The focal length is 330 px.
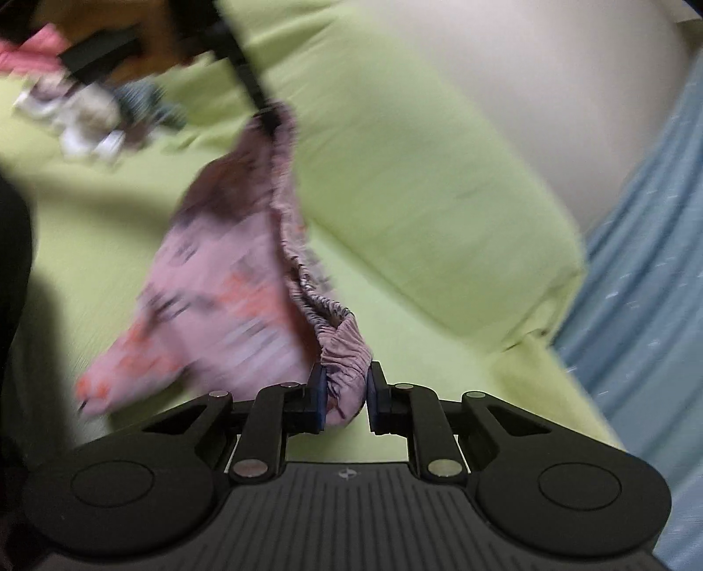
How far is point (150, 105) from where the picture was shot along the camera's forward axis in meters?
0.390

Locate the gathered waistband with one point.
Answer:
(343, 352)

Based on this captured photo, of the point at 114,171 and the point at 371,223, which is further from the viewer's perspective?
the point at 371,223

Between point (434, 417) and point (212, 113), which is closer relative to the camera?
point (434, 417)

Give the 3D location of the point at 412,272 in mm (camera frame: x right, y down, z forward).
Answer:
(121, -61, 652)

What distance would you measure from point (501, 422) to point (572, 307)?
834 millimetres

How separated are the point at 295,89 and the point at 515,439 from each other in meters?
0.694

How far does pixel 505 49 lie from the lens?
69.3 centimetres

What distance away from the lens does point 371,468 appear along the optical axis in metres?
0.058

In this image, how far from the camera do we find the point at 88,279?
0.569 feet

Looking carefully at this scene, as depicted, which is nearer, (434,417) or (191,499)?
(191,499)

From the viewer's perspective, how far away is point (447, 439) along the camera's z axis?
0.223 ft

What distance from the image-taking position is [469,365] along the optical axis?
1.842 ft

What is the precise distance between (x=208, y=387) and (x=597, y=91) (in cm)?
129.0

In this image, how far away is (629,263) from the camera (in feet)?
2.052

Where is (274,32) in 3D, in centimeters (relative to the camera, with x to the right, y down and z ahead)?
(-16.5, -57.3, 50.6)

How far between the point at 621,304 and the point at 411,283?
0.569 metres

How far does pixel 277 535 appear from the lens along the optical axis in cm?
4.0
